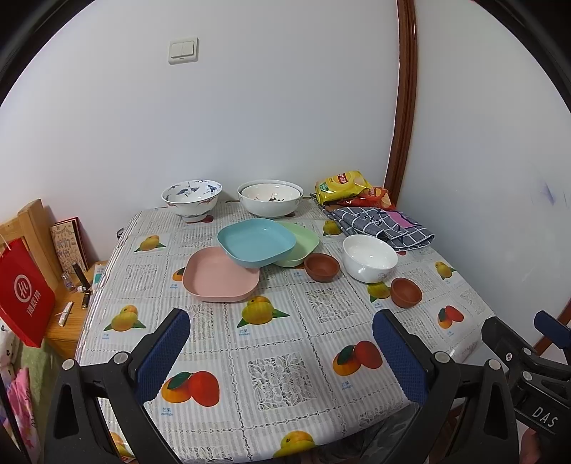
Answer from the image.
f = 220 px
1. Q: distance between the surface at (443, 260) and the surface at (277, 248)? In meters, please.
Around 0.490 m, point to point.
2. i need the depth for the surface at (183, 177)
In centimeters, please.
Looks like 64.3 cm.
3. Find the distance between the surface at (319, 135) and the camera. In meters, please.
0.683 m or so.
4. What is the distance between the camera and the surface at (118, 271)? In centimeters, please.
Estimated at 39.9 cm.
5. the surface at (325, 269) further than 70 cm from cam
no
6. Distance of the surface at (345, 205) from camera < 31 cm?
no
